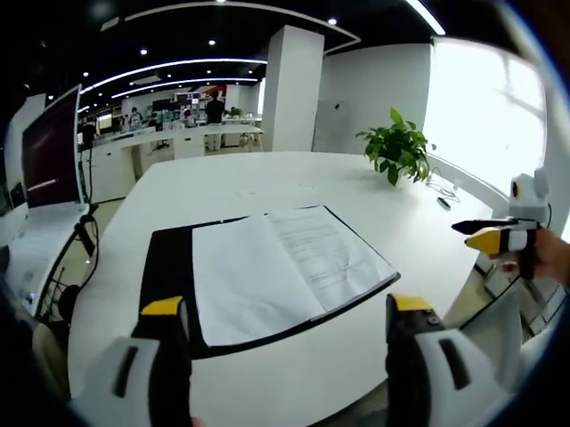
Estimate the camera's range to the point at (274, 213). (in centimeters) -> 49 cm
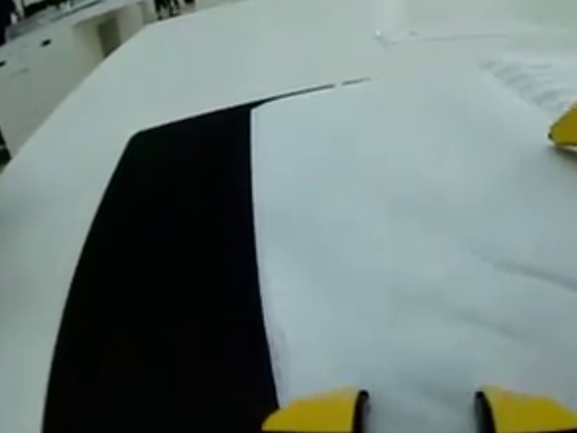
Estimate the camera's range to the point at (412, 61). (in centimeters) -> 36 cm
